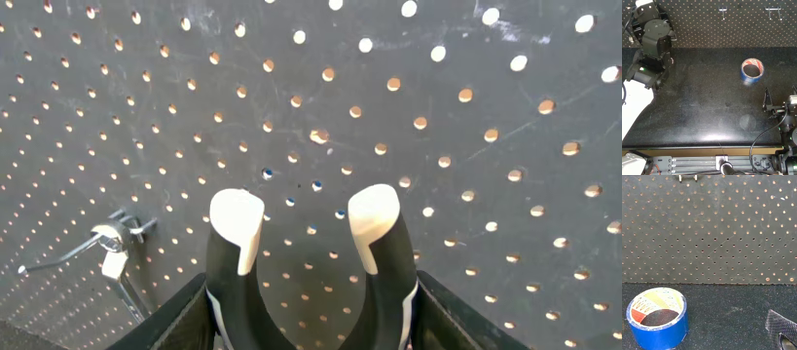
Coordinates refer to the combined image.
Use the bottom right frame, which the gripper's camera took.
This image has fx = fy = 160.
What lateral correction lines the TCP up with the tape roll at (657, 318)? Left: 7.0 cm
From the fingertips, how far forward (along the gripper axis) is the tape roll at (657, 318)? 13.3 cm
